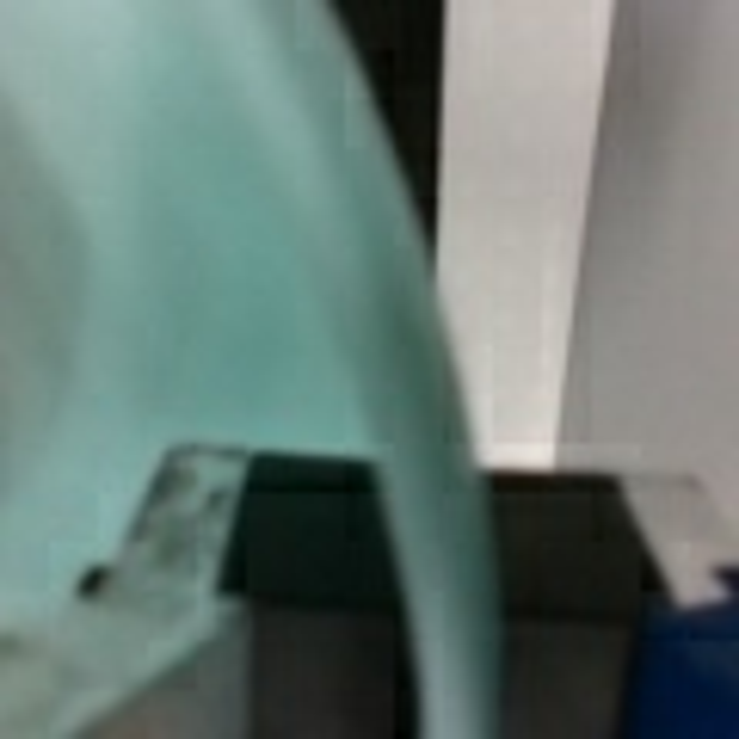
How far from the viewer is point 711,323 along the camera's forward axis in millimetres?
170

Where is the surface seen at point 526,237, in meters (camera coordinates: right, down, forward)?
(0.017, -0.022, 0.127)

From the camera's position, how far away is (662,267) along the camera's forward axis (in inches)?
6.47

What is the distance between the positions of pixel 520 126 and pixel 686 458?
0.301 ft

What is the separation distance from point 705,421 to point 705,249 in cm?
3.7

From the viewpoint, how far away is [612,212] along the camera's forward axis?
0.523 ft

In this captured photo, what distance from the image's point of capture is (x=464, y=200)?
0.124 meters

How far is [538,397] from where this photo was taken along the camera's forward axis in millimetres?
140

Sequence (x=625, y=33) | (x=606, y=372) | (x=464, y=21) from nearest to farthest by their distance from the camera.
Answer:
(x=464, y=21), (x=625, y=33), (x=606, y=372)

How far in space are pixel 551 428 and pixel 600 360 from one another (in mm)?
37

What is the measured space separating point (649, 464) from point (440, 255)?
0.262ft

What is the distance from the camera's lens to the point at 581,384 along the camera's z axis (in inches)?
6.99

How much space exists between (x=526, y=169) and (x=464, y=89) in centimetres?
1.3

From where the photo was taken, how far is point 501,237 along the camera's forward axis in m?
0.127

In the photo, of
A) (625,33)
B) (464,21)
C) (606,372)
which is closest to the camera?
(464,21)

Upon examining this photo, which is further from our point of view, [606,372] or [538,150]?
[606,372]

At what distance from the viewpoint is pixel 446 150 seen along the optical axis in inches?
4.78

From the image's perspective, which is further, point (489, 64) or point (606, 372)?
point (606, 372)

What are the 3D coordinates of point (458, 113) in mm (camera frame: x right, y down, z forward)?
(8, -36, 119)

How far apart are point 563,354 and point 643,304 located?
0.039 metres

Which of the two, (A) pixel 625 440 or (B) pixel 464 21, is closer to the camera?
(B) pixel 464 21

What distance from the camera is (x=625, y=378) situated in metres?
0.177

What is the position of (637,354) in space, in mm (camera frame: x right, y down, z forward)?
(44, -8, 174)
